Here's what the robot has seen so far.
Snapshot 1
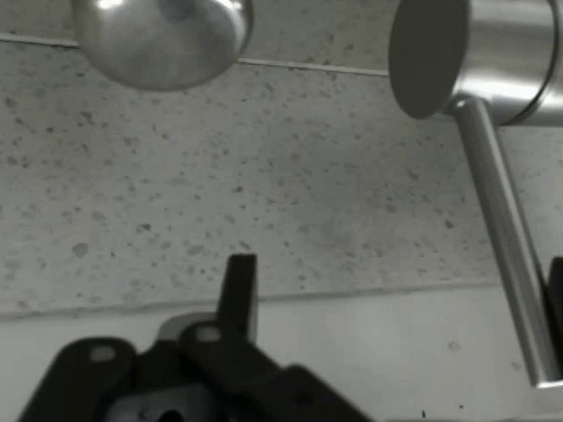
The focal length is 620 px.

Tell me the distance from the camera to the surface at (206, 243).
It's 198mm away.
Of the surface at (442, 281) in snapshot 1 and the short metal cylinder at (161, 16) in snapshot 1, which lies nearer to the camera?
The short metal cylinder at (161, 16) in snapshot 1.
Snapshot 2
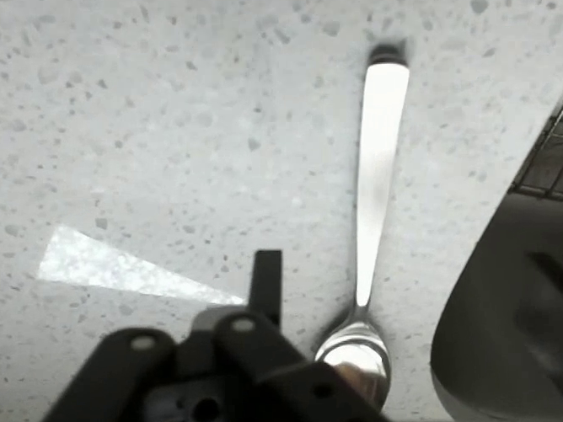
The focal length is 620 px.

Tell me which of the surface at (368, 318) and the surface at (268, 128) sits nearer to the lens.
That's the surface at (268, 128).
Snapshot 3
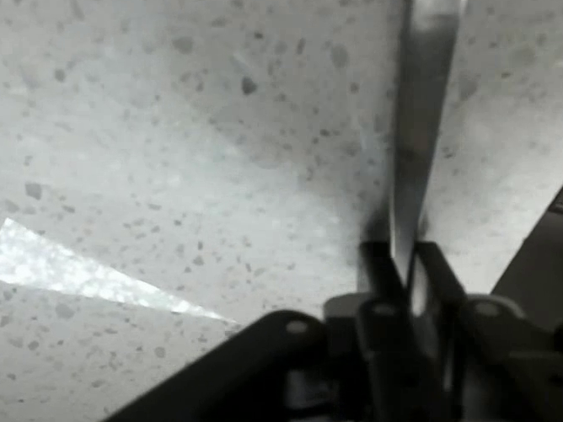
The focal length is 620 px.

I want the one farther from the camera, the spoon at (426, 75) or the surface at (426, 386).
The spoon at (426, 75) is further away.
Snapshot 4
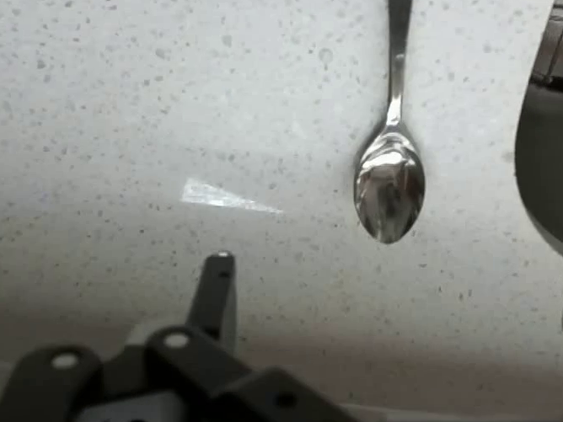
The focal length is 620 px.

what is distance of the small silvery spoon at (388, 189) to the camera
It's 297mm away.
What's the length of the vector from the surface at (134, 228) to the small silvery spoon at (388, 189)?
Straight line: 136mm.
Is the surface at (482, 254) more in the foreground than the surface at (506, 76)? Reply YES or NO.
NO.
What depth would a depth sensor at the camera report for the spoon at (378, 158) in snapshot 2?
The depth is 195mm.
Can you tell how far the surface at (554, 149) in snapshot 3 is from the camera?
It's roughly 155mm from the lens.
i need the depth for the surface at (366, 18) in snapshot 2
It's 168mm away.
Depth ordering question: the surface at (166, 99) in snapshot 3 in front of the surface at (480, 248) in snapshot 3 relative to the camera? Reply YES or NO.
YES.
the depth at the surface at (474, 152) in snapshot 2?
That's 196mm.
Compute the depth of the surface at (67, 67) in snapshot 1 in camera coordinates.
Depth: 218mm.
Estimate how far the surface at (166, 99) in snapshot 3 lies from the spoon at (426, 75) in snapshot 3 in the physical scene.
About 59mm apart.
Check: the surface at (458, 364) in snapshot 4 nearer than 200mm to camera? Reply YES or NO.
NO.
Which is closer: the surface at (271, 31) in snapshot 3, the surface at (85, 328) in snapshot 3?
The surface at (271, 31) in snapshot 3 is in front.
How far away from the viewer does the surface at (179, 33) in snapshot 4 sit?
The camera is 267mm from the surface at (179, 33) in snapshot 4.
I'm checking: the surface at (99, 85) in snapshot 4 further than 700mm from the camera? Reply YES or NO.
NO.
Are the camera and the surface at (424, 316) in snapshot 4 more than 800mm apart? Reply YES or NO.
NO.
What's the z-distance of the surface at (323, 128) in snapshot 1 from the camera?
It's roughly 246mm from the lens.
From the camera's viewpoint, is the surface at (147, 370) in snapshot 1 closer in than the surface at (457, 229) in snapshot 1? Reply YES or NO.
YES.
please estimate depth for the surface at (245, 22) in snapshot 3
Roughly 131mm from the viewpoint.
